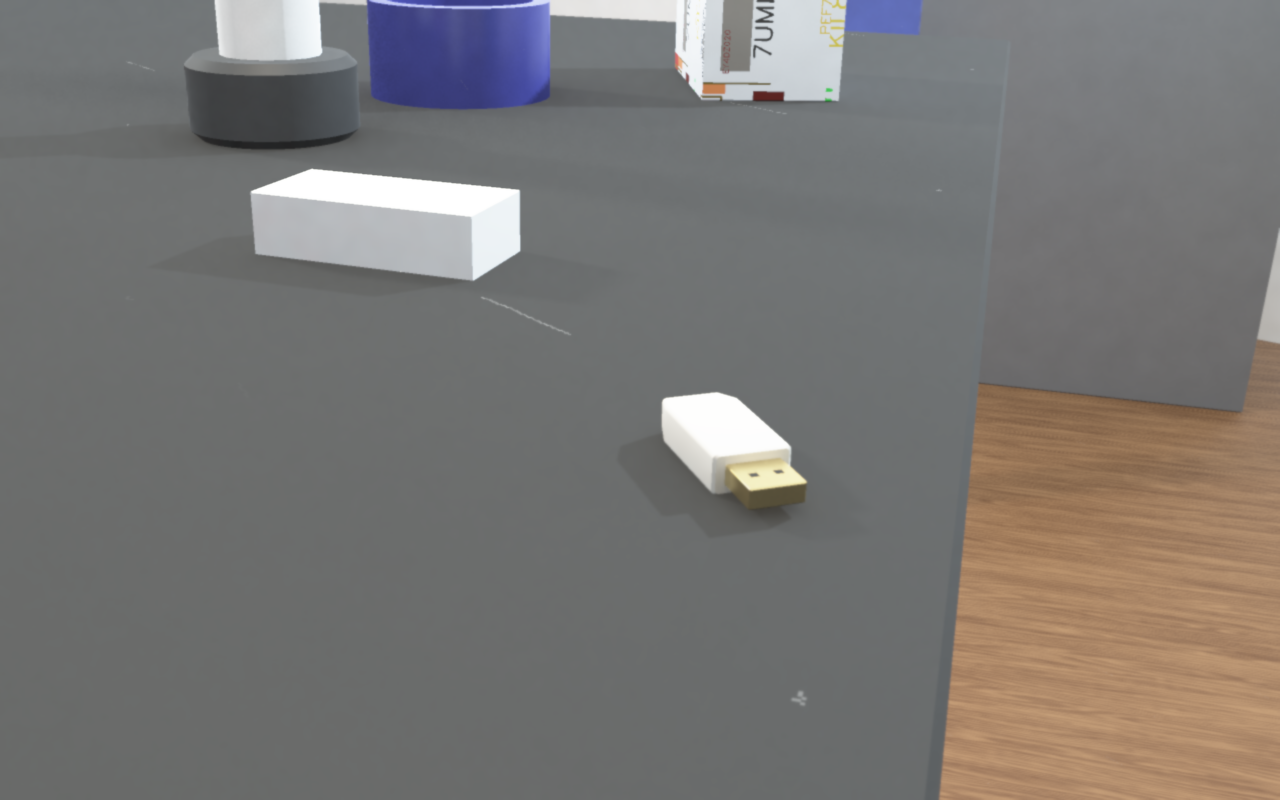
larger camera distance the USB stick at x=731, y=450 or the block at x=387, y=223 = the block
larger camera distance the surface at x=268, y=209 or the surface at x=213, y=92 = the surface at x=213, y=92
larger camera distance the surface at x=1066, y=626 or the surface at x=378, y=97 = the surface at x=1066, y=626
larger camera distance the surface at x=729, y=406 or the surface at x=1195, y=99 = the surface at x=1195, y=99
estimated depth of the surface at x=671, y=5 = 3912 mm
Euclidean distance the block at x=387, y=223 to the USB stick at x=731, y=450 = 175 mm
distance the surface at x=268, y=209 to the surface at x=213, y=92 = 172 mm
